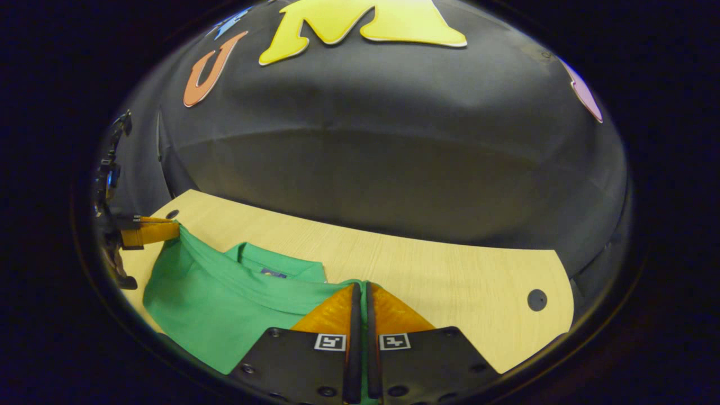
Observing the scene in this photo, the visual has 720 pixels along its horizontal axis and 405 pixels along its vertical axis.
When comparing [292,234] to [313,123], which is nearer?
[313,123]

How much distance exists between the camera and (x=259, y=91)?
0.21 metres

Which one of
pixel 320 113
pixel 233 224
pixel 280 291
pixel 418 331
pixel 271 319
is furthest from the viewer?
pixel 233 224

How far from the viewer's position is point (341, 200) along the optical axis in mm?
297

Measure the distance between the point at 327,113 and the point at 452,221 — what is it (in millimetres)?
263

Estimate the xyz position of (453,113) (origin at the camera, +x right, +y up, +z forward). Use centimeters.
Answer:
(11.1, 12.7, 16.6)

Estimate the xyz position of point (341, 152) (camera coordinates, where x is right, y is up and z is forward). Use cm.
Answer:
(-2.8, 8.9, 24.4)

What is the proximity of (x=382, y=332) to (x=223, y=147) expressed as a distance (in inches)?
17.89

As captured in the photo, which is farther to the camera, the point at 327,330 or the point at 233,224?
the point at 233,224

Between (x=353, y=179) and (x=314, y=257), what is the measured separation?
146 millimetres

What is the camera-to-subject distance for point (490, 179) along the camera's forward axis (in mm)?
199

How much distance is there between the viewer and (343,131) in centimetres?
22.4

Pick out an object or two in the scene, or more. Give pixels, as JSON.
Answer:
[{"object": "shirt", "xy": [214, 304]}]

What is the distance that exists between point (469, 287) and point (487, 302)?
0.04m

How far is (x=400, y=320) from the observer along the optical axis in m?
0.08

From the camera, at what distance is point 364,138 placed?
0.22 m

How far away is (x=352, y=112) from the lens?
204mm

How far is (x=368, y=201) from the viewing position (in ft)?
0.93
